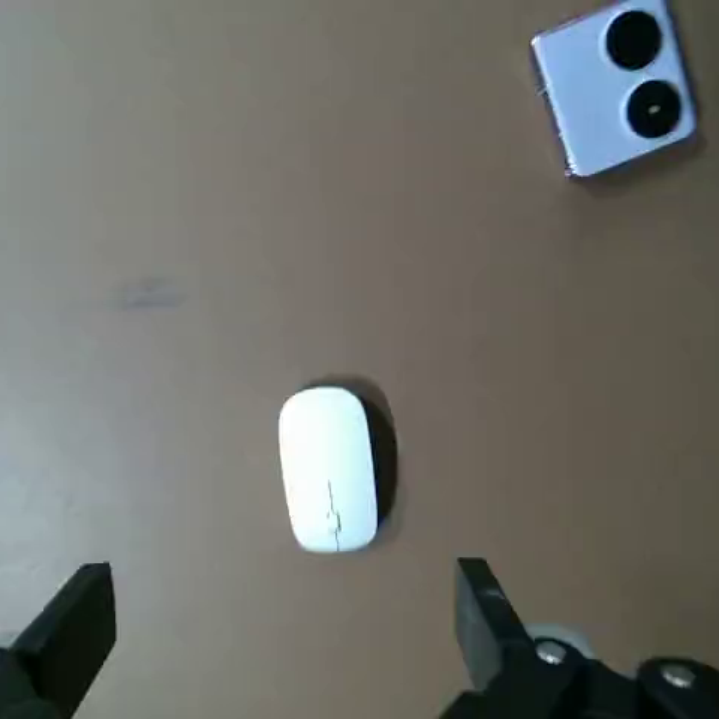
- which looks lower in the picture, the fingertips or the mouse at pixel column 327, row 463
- The fingertips are lower in the picture.
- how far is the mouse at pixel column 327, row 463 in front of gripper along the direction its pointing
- It's 21.1 cm.
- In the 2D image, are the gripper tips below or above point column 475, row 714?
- The gripper tips appear above point column 475, row 714 in the 2D image.
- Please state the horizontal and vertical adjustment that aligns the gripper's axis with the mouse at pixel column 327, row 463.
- Go 1.2 cm to the right and 3.5 cm down.
